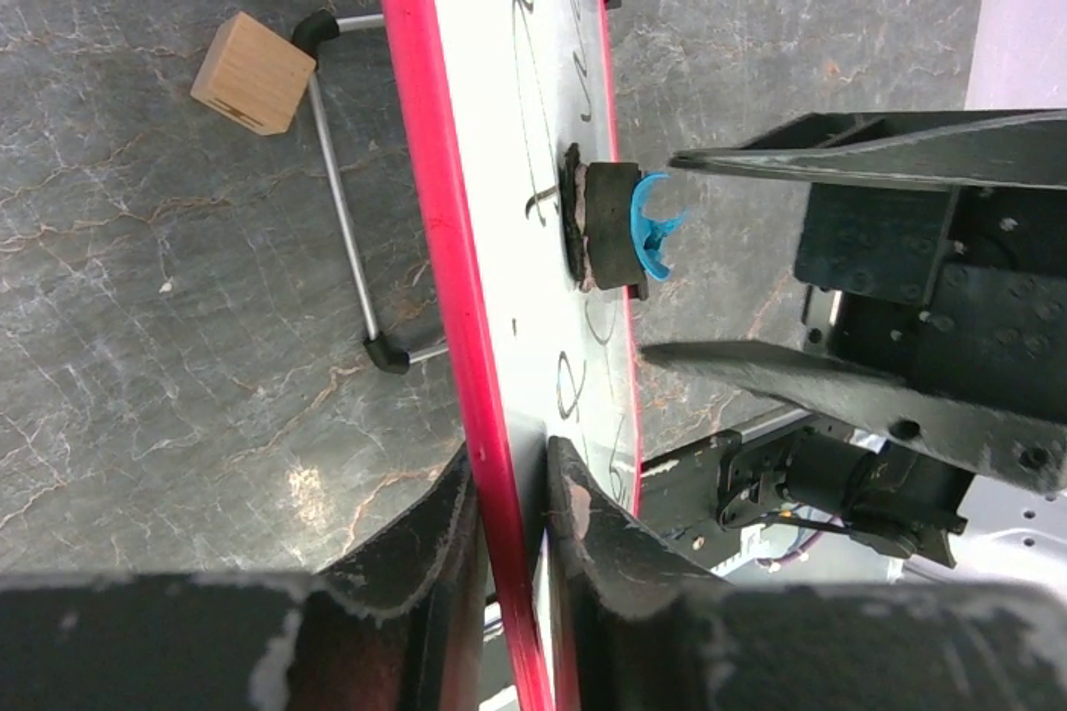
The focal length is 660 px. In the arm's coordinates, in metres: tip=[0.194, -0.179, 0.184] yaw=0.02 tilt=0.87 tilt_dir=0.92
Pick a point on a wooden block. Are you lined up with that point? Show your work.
Wooden block: pixel (251, 79)
Spot straight below the gripper: (278, 333)
Error right in the picture ~ -0.009 m
Error up in the picture ~ 0.098 m
Picture right, in the arm's axes = (cos(yaw), sin(yaw)) = (cos(0.02), sin(0.02)) = (1.000, 0.020)
Picture up, in the arm's axes = (-sin(yaw), cos(yaw)) = (-0.020, 1.000)
Move = error right * picture right + error up * picture up = -0.009 * (1.000, 0.020) + 0.098 * (-0.020, 1.000) = (-0.011, 0.098) m
Target = tip + move = (0.194, -0.179) + (-0.011, 0.098) = (0.183, -0.081) m
Length of the move = sqrt((-0.011)**2 + 0.098**2) = 0.099 m
Lined up (within 0.02 m)? 0.099 >= 0.02, so no
